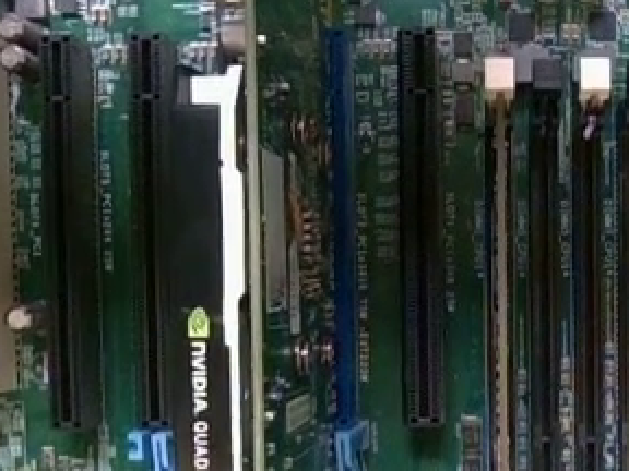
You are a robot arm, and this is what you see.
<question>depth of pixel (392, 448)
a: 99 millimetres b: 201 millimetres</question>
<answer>b</answer>
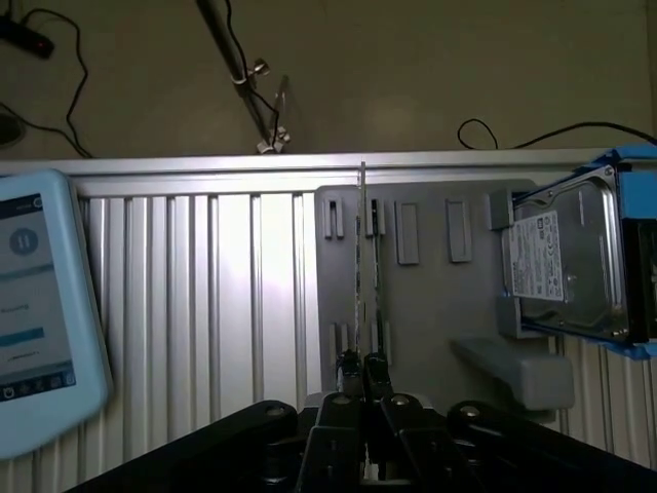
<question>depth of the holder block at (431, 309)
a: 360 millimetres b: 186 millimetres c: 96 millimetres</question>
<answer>a</answer>
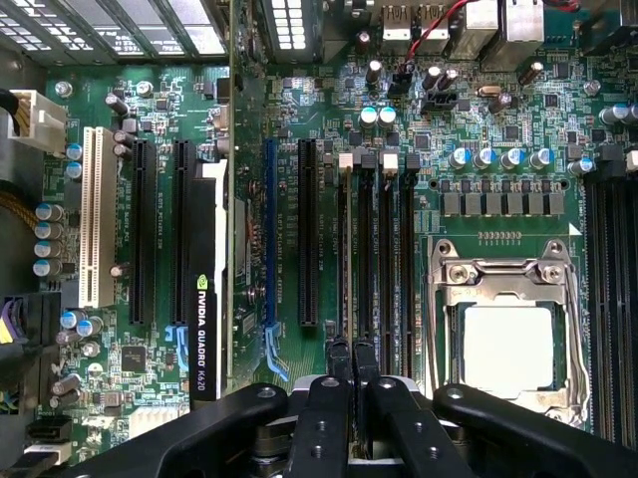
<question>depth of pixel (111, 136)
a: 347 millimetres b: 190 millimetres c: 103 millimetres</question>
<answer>b</answer>
